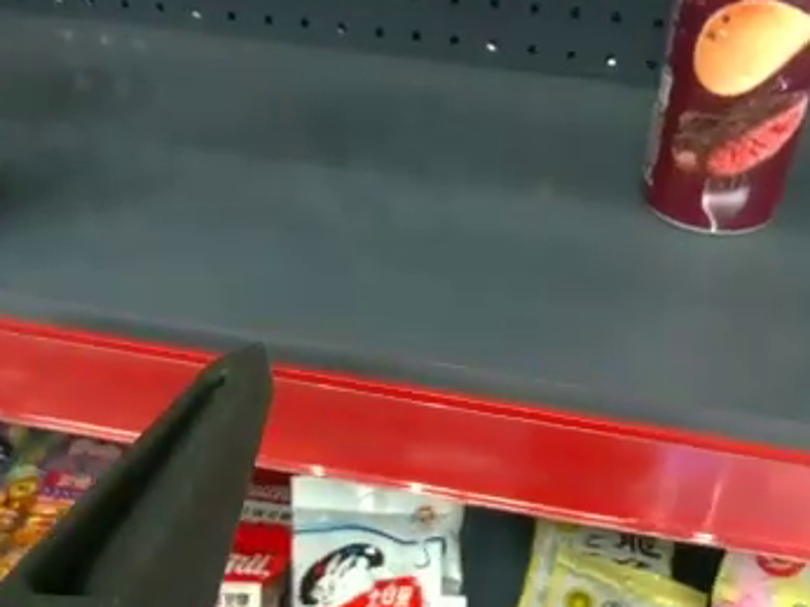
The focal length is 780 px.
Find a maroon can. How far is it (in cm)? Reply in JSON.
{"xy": [752, 22], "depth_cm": 28.9}
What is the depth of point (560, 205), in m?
0.364
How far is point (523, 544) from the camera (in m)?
0.727
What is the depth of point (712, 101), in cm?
31.1
